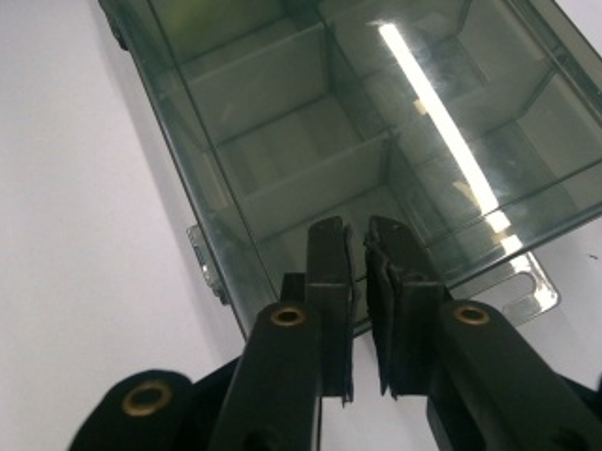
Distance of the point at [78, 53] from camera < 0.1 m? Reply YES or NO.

NO

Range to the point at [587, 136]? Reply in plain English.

Depth: 0.126 m.

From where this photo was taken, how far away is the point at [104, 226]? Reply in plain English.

Depth: 0.178 m.

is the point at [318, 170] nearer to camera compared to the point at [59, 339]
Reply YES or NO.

YES

